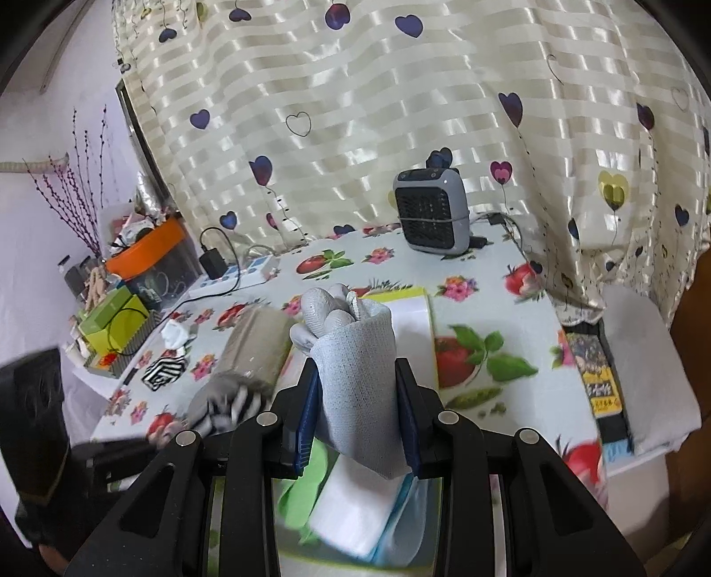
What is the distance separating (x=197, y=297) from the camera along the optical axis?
0.606 m

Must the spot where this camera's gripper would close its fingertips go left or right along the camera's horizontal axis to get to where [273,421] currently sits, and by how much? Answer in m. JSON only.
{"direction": "left", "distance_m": 0.026}

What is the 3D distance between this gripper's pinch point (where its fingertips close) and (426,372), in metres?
0.123

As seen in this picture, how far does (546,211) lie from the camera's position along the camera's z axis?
0.390 meters

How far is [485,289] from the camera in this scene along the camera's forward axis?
318 millimetres

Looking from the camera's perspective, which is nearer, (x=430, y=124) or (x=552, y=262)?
(x=430, y=124)

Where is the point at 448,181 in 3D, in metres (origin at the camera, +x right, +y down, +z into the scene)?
(0.126, -0.156, 0.325)

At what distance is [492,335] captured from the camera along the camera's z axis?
259 millimetres

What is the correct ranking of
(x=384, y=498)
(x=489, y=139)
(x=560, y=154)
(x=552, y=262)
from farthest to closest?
(x=552, y=262)
(x=489, y=139)
(x=560, y=154)
(x=384, y=498)

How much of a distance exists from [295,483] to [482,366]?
0.192 metres

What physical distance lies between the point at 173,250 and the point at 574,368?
90.7cm

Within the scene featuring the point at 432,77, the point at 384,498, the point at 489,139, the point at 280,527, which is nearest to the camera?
the point at 384,498

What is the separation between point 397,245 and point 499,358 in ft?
0.984

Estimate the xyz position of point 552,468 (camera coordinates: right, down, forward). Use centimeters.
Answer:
(5.1, 4.4, 4.6)

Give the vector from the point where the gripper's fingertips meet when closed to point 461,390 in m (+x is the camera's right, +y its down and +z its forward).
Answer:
(0.097, 0.047, 0.095)

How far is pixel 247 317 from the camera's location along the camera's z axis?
0.315 meters

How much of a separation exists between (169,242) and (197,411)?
0.600m

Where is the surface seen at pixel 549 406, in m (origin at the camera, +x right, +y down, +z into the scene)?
(0.163, 0.091, 0.172)

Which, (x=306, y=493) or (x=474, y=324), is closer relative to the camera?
(x=306, y=493)

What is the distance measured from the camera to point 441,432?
0.070 meters

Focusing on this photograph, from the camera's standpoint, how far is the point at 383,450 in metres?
0.092

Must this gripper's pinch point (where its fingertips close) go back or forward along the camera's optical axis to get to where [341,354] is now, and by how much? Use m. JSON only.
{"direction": "back", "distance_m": 0.037}

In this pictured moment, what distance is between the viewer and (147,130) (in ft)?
1.488

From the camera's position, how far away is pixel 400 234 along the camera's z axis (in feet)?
1.699

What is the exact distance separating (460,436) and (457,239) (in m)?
0.347

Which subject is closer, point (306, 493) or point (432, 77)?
point (306, 493)

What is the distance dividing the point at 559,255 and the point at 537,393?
0.359m
